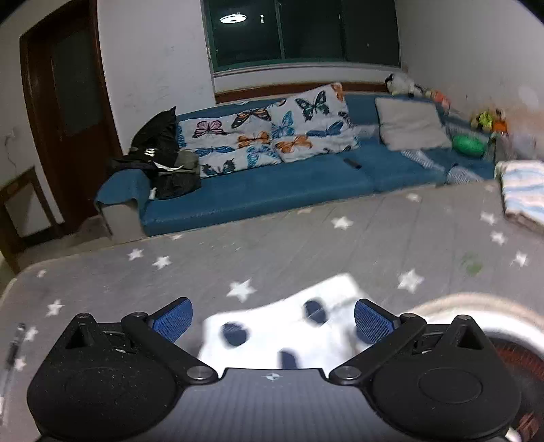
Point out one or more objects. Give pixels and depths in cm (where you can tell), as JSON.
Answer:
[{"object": "blue sofa", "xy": [272, 183], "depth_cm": 120.3}, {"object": "folded striped cloth", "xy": [524, 193]}]

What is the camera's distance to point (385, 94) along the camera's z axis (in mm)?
1632

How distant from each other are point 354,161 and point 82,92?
209.3 cm

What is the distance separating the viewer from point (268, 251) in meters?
0.270

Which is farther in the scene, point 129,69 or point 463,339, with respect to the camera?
point 129,69

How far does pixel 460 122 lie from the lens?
1.499m

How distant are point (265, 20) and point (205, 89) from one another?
3.630ft

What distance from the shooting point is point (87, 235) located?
5.746 ft

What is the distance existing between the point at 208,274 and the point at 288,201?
2.866 feet

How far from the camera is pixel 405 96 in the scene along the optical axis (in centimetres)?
161.2

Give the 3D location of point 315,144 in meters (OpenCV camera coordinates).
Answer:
(0.258, -0.590, 1.488)

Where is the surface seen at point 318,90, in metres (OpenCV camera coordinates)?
(0.294, -0.979, 1.447)

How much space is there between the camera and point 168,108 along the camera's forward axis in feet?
4.957

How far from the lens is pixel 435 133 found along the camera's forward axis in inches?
59.89

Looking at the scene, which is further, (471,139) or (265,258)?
(471,139)

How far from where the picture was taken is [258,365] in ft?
0.473

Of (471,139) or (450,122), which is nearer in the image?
(471,139)

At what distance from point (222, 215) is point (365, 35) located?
2.501 meters
